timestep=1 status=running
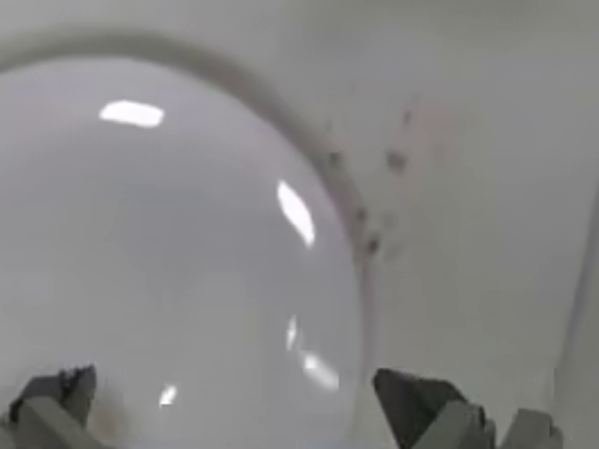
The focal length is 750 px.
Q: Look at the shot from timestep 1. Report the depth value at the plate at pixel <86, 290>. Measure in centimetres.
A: 44.4 cm
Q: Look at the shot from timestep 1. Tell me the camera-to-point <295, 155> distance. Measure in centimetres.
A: 49.2 cm
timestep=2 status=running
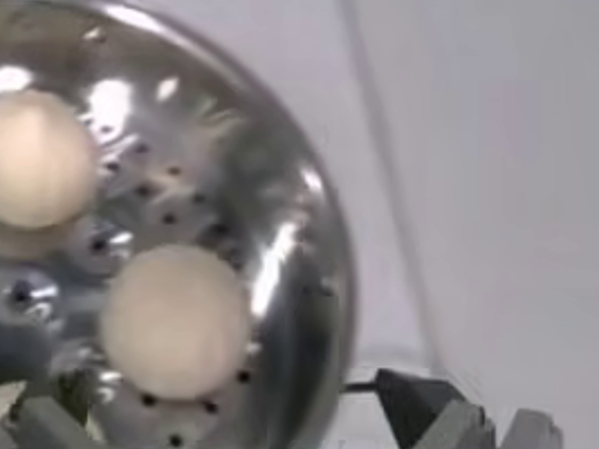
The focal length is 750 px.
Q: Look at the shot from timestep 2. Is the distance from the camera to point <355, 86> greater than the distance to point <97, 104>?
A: Yes
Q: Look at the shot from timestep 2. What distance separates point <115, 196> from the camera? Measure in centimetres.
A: 40.3 cm
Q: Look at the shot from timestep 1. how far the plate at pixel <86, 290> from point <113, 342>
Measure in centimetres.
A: 3.6 cm
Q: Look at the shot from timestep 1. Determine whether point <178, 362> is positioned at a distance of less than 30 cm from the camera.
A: No
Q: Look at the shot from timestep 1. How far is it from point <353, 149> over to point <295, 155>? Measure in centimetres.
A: 4.1 cm
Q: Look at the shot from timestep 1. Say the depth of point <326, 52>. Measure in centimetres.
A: 49.6 cm
